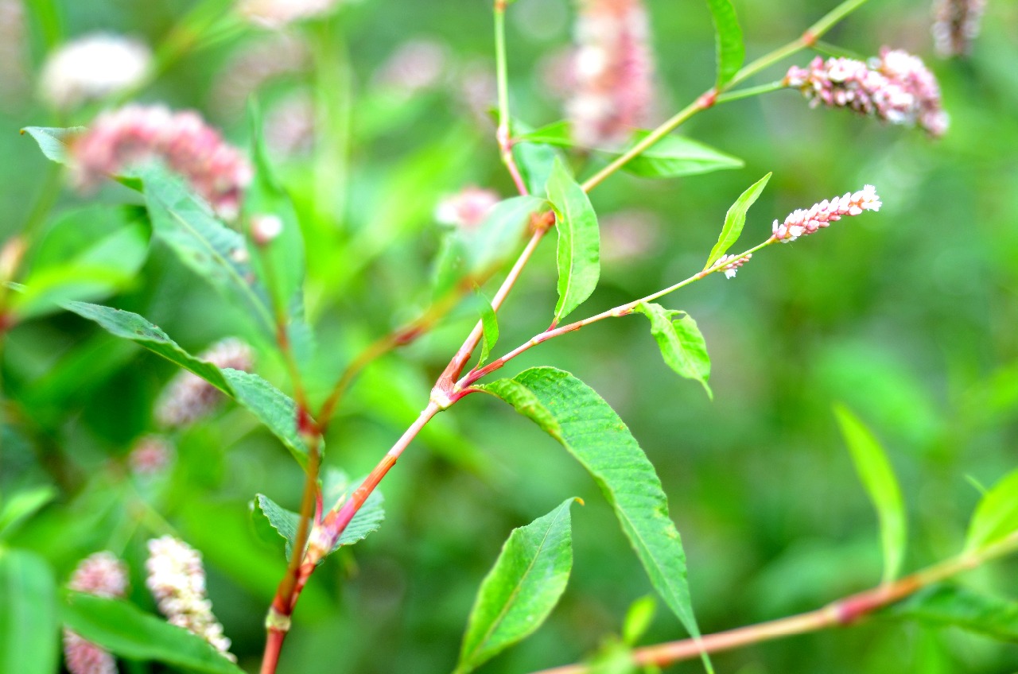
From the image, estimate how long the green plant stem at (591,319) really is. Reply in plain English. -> The estimate for the length of the green plant stem at (591,319) is 6.3 centimetres.
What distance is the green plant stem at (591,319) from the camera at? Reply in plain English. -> The green plant stem at (591,319) sits 23.6 centimetres from the camera.
